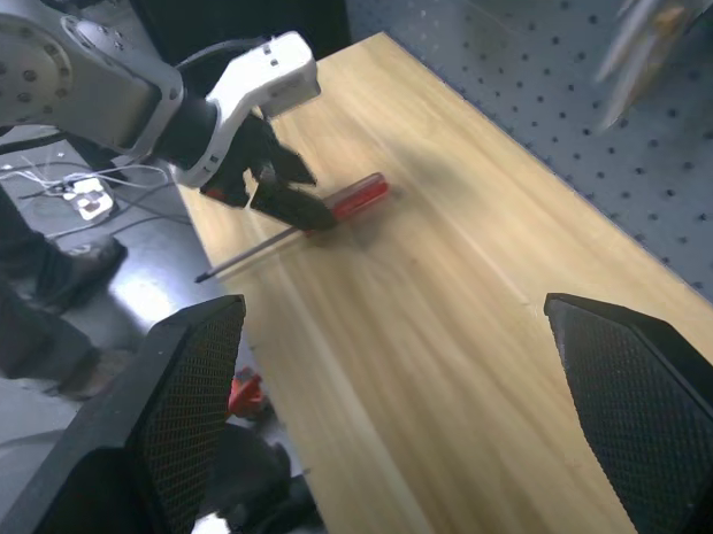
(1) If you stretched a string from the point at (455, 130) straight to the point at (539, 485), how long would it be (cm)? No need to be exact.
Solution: 31
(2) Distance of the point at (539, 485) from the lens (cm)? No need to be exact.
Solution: 27
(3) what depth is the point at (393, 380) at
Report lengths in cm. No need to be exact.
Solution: 32
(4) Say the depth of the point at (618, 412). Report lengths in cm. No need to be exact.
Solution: 8
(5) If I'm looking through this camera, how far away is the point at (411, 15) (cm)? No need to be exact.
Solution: 49
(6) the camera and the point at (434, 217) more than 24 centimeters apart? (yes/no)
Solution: Yes.
